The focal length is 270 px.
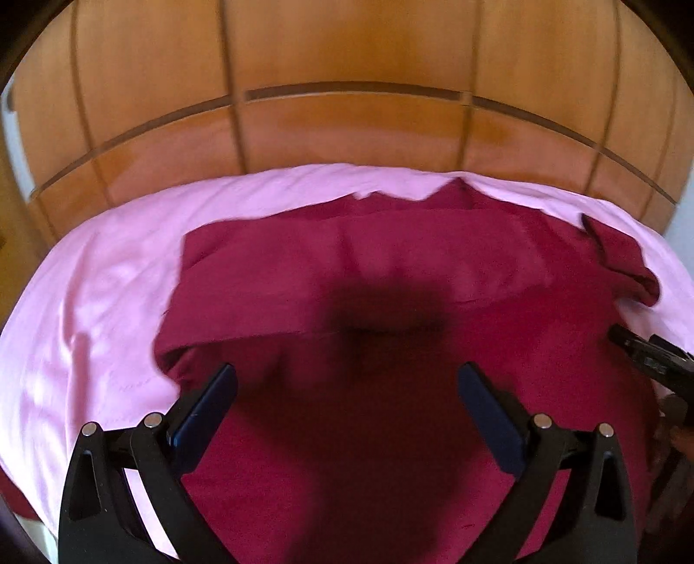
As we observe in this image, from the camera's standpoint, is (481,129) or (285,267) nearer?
(285,267)

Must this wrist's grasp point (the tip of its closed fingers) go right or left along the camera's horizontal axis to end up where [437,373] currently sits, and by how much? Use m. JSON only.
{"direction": "right", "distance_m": 0.061}

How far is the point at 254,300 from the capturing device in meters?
0.185

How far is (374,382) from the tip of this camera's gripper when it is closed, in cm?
4.3

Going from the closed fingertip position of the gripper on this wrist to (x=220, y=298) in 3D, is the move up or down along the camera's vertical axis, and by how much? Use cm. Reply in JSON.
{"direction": "up", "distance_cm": 2.7}

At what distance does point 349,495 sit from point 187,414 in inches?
3.92

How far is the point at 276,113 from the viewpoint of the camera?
363 millimetres

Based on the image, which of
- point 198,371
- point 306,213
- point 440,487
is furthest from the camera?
point 306,213

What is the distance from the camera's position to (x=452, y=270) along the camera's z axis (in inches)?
8.01

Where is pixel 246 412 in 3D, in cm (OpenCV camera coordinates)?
(-6.1, 7.7, 14.5)

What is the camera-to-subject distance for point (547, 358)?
159 mm

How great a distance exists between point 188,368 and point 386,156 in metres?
0.431

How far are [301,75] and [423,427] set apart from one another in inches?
18.57

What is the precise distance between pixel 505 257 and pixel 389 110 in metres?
0.312

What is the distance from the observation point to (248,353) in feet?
0.551

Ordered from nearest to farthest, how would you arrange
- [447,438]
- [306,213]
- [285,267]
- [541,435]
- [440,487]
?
1. [541,435]
2. [440,487]
3. [447,438]
4. [285,267]
5. [306,213]

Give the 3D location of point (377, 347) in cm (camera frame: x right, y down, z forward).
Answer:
(2.2, 4.0, 17.5)

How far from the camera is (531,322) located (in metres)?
0.181

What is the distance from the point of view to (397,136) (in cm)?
39.7

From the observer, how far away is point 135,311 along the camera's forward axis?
20.3cm

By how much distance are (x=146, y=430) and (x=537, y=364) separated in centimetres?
23.1

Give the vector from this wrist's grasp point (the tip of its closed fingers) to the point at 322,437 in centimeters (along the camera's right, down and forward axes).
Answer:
(-1.2, 5.2, 0.6)

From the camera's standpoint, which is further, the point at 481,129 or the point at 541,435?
the point at 481,129

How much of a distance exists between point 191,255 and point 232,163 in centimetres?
28.7

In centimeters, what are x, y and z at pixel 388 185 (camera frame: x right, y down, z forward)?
(5.9, -13.6, 33.3)

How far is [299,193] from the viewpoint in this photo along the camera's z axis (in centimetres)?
32.9

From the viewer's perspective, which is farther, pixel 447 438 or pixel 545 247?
pixel 545 247
